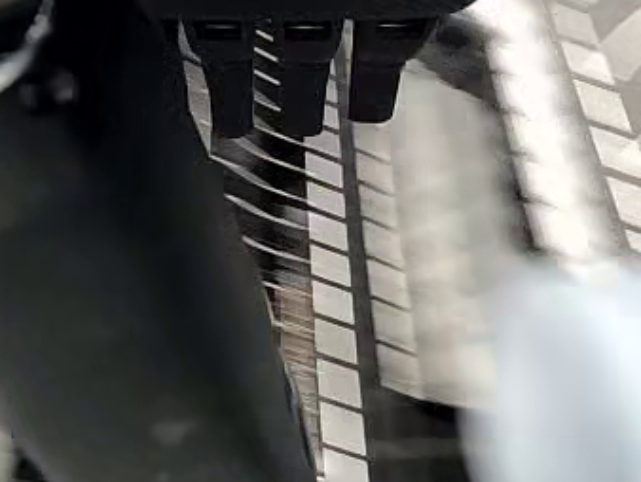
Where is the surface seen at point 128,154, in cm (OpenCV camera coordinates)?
(-1.8, -0.8, 5.2)

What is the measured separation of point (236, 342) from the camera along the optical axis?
7.1 centimetres

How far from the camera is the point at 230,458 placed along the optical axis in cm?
7.8

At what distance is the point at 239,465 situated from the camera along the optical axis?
80 millimetres

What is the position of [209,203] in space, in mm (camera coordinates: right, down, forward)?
(-13, -4, 66)

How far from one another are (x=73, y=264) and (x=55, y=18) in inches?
0.87

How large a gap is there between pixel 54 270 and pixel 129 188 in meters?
0.010

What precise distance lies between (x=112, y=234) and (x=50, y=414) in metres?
0.022

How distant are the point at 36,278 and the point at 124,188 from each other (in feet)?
0.037

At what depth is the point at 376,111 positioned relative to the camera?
141mm

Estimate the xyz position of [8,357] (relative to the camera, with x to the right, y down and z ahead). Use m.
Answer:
(-0.031, 0.011, 0.055)

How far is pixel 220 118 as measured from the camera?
5.54 inches

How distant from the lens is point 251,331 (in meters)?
0.075

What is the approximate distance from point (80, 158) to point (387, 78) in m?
0.094

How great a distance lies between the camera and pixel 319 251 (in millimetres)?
363

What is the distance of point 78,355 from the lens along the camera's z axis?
0.186ft

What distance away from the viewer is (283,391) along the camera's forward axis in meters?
0.087
